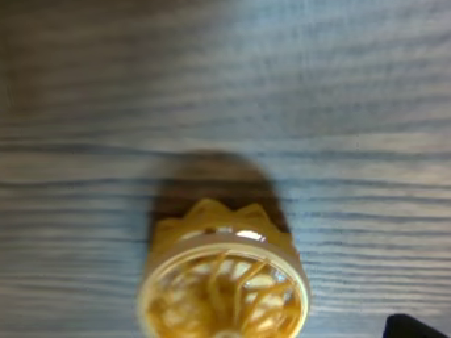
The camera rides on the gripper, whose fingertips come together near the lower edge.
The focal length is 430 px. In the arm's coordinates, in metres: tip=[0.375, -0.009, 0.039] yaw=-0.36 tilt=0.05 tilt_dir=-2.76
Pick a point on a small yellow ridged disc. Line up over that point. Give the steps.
Small yellow ridged disc: at (224, 295)
Where the gripper would land: (175, 253)
Gap right in the picture ≈ 0.015 m
Gap up in the picture ≈ -0.014 m
Picture right, in the arm's axes = (cos(yaw), sin(yaw)) = (cos(-0.36), sin(-0.36)) = (0.936, -0.352)
Picture up, in the arm's axes = (-sin(yaw), cos(yaw)) = (0.352, 0.936)
Move = gap right × picture right + gap up × picture up = 0.015 × (0.936, -0.352) + (-0.014) × (0.352, 0.936) = (0.009, -0.018) m
New position = tip + move = (0.375, -0.009) + (0.009, -0.018) = (0.384, -0.027) m
Distance to move = √(0.009² + (-0.018)²) = 0.02012 m
Lined up before moving (within 0.02 m)? 0.02012 ≥ 0.02, so no
